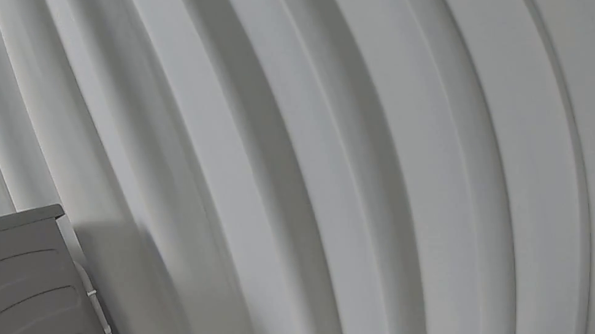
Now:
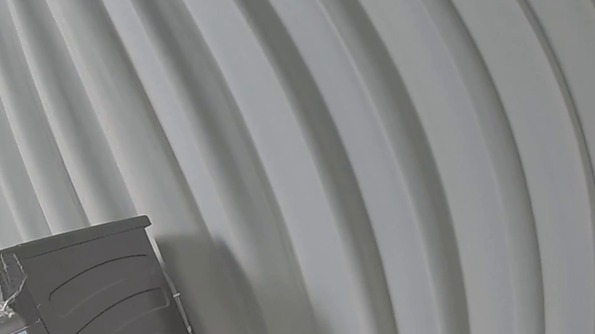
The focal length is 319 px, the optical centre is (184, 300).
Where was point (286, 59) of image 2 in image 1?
[217, 26]
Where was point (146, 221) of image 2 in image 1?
[59, 211]
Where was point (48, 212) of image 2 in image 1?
out of view
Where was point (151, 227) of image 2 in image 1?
[67, 217]
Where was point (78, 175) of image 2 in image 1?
[3, 160]
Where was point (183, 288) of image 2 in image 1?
[106, 284]
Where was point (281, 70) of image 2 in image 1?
[209, 38]
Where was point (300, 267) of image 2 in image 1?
[233, 263]
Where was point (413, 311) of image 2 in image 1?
[359, 316]
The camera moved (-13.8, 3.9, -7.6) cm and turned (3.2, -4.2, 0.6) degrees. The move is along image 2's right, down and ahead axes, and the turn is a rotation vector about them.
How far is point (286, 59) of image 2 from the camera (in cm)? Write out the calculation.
Match in image 1: (217, 26)
Lens distortion: too large to triangulate
Depth by eye: about 60.9 cm
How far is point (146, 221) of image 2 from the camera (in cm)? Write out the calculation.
Match in image 1: (59, 211)
Lens distortion: too large to triangulate
Depth by eye: about 76.9 cm
